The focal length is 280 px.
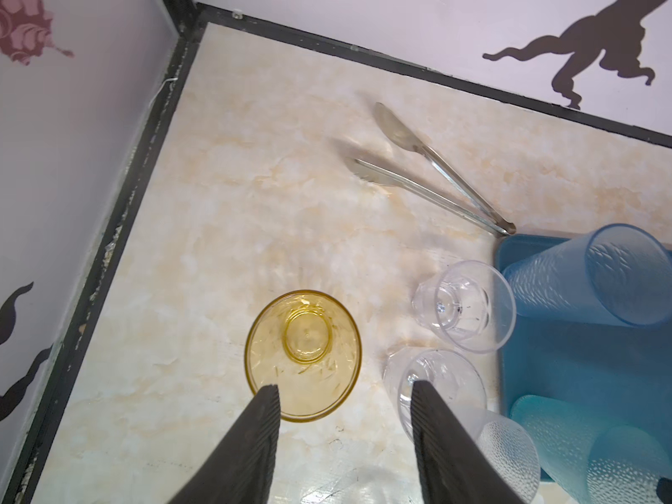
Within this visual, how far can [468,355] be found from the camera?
34.5 centimetres

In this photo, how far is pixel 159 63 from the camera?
40.6 centimetres

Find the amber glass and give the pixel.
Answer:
(303, 353)

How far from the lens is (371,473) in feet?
1.026

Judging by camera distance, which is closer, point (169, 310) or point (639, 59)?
point (169, 310)

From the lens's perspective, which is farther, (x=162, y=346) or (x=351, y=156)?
(x=351, y=156)

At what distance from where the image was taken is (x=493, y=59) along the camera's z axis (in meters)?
0.408

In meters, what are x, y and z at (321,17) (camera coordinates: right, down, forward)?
(-0.021, -0.321, 0.402)

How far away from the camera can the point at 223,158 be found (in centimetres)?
36.3

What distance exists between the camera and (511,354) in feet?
1.134

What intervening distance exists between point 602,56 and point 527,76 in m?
0.090

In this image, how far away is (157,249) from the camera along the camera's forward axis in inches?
13.22

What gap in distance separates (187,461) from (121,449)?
66mm

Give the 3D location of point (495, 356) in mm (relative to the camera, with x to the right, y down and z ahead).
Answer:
(197, 120, 347)

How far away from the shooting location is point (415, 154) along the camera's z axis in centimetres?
38.8

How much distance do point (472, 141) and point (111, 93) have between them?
47.7 centimetres

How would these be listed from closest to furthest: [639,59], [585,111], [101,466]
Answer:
1. [101,466]
2. [639,59]
3. [585,111]

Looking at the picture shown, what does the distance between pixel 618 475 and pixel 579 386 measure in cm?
14.4
